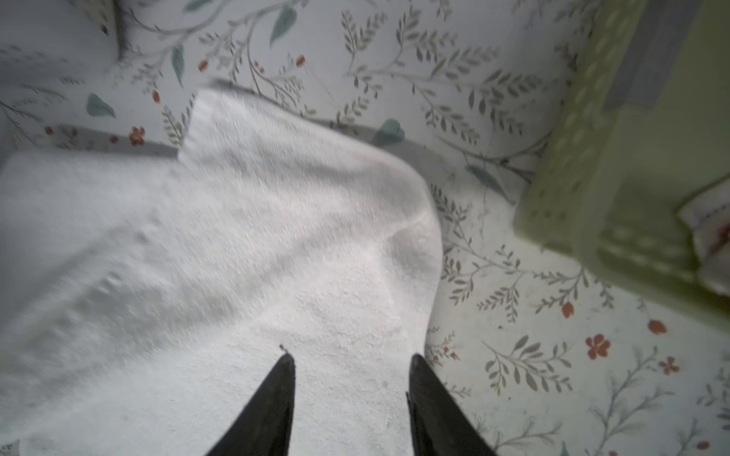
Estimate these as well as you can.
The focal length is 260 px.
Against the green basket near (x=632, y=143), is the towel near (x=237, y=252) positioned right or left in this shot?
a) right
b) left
b)
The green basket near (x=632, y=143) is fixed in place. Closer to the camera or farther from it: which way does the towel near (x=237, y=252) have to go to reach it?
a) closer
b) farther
a)
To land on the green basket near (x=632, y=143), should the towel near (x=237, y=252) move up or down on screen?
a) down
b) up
b)
